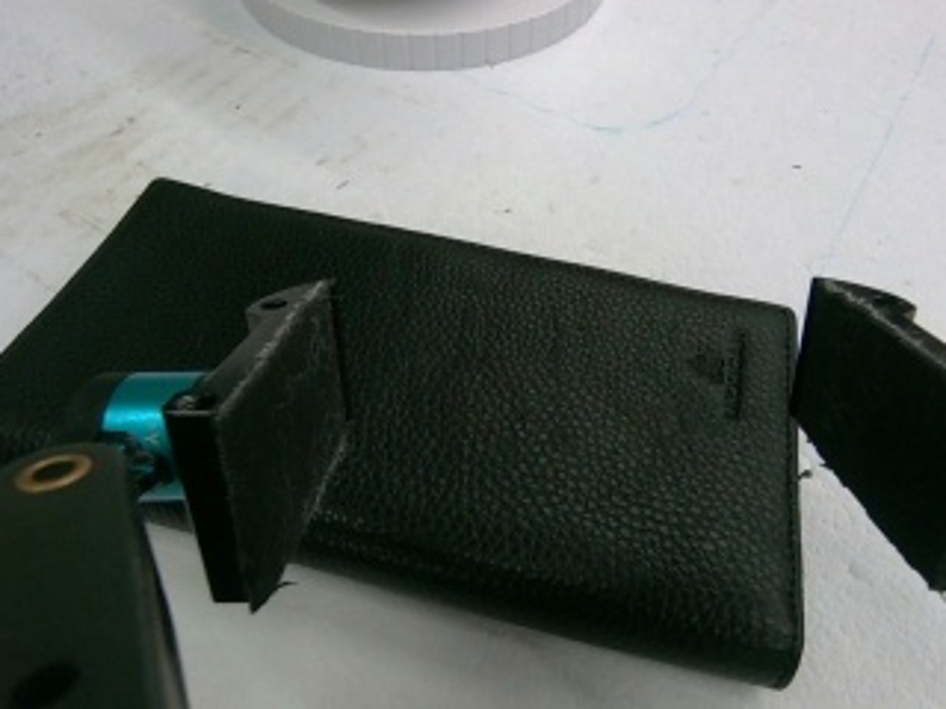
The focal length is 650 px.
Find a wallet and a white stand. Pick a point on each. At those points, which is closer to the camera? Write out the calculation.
Wallet: pixel (560, 488), depth: about 13.4 cm
White stand: pixel (418, 36), depth: about 24.4 cm
Comparison: 13.4 < 24.4
Closer to the camera: wallet
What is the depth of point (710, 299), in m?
0.166
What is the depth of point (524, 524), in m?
0.130
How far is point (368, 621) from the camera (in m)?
0.137
